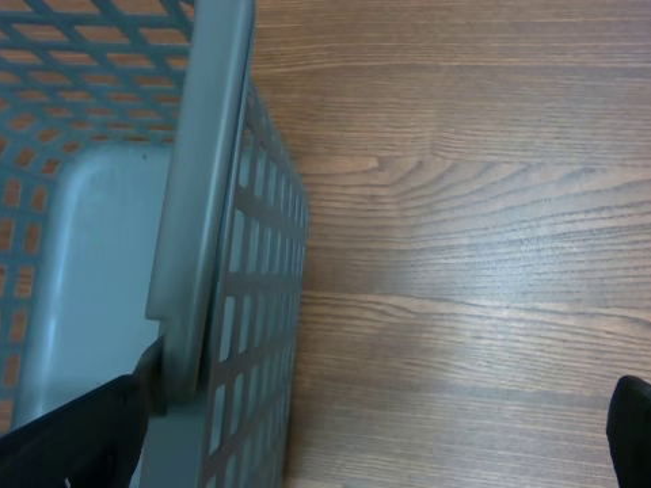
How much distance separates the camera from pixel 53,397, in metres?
0.391
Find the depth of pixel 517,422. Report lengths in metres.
0.343
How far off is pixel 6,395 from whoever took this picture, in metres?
0.364
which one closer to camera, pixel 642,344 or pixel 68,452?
pixel 68,452
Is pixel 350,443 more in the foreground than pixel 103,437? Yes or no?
No.
